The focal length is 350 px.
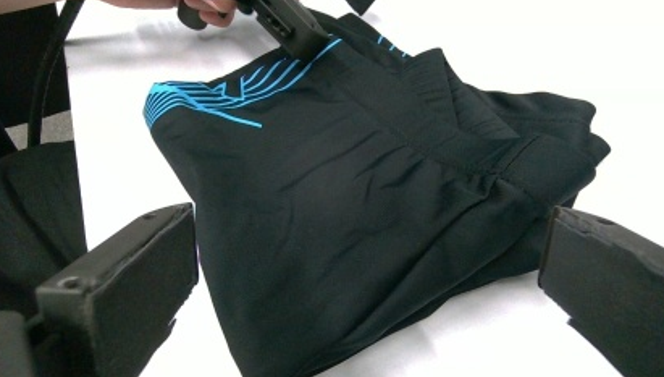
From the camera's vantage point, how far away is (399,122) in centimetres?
18.7

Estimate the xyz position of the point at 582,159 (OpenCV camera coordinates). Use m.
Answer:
(0.094, -0.011, 0.131)

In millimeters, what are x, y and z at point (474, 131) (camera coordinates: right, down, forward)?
(74, -29, 182)

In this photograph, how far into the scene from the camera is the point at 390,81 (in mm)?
202

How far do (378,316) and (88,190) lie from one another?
189mm

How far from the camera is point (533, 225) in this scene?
13.5 centimetres

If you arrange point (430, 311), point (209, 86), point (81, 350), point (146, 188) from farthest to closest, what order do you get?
1. point (209, 86)
2. point (146, 188)
3. point (430, 311)
4. point (81, 350)

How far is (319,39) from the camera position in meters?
0.198

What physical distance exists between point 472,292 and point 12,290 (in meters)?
0.321

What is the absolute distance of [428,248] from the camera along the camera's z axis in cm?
12.9

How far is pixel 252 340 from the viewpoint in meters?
0.121

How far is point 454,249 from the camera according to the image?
0.128 metres

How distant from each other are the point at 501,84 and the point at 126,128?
255mm

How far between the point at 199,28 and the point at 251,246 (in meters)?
0.233

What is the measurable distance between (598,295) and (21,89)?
142.5cm

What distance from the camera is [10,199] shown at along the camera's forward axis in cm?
29.6

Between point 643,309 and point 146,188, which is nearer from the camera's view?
point 643,309

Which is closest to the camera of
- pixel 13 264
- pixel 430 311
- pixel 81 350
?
pixel 81 350

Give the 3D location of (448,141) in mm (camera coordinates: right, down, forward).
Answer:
(57, -23, 171)

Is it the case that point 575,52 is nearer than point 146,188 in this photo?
No

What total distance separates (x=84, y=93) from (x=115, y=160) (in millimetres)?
96

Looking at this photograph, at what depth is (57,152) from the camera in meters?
0.332

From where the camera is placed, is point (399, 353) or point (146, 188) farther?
point (146, 188)
